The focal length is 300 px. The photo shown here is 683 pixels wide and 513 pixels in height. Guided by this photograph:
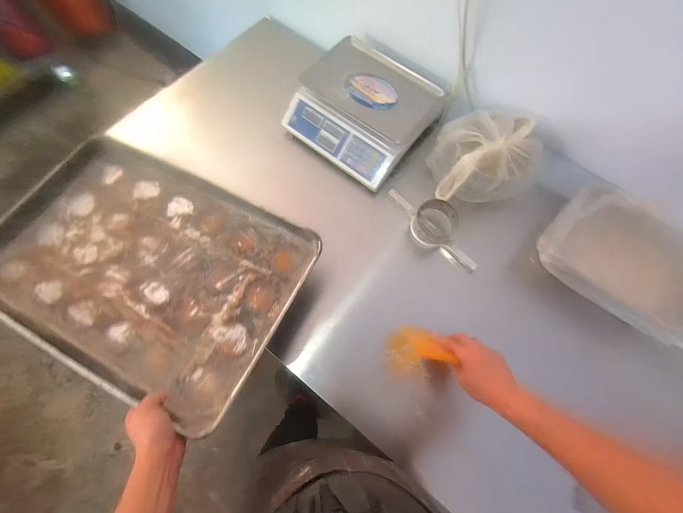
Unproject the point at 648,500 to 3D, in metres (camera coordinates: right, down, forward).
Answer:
(0.342, 0.272, 0.335)

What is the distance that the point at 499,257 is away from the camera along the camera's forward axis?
0.811 m

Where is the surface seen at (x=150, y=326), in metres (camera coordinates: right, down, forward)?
(-0.361, 0.133, 0.569)

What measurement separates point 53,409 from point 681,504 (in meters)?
1.972

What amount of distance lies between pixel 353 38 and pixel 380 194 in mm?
457

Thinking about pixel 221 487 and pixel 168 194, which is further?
pixel 221 487

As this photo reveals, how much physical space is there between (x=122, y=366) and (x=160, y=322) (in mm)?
92

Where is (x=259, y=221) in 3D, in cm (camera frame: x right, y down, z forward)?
(-18.0, -7.6, 65.5)

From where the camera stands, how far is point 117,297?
0.592 meters

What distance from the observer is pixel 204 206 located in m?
0.679

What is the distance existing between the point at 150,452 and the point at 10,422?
1545mm

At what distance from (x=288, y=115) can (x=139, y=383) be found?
721 millimetres

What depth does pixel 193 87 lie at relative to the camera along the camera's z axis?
0.890 metres

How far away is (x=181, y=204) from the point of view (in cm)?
67.8

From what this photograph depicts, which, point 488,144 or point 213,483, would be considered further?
point 213,483

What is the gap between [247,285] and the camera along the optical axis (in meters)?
0.606

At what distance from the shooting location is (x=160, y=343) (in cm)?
55.6

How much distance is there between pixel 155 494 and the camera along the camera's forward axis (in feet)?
1.318

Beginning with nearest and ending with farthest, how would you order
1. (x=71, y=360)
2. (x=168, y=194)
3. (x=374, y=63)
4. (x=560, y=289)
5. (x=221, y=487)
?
(x=71, y=360), (x=168, y=194), (x=560, y=289), (x=374, y=63), (x=221, y=487)

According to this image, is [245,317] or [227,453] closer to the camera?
[245,317]

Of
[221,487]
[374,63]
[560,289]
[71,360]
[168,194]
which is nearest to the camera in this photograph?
[71,360]

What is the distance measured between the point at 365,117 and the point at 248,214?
0.392 m

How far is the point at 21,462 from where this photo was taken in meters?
1.259
